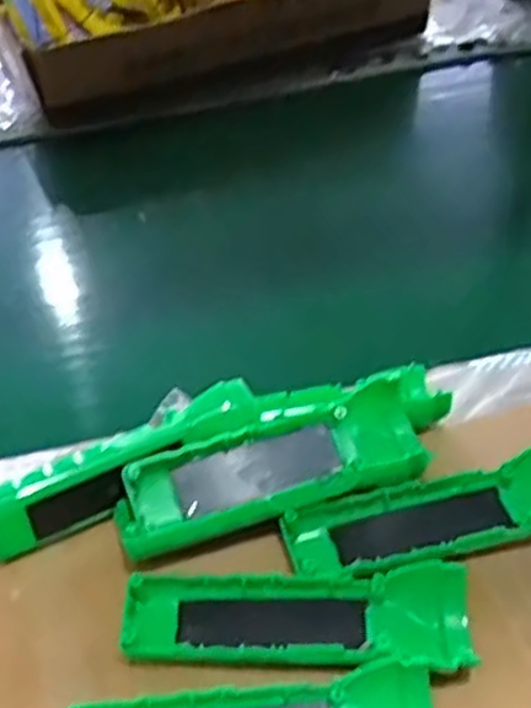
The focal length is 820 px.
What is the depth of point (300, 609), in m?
0.380
